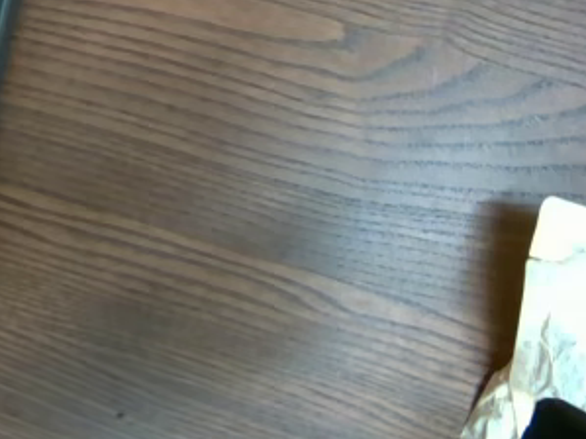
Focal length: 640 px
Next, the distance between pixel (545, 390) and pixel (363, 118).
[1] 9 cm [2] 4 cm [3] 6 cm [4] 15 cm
[4]
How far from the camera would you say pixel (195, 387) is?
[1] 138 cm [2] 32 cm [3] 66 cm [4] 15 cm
[2]
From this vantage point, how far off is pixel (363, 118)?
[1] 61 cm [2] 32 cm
[2]
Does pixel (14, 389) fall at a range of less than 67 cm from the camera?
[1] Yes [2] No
[1]
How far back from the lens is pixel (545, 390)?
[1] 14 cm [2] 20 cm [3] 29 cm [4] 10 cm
[3]
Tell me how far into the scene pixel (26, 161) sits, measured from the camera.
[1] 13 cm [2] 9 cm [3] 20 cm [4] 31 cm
[4]
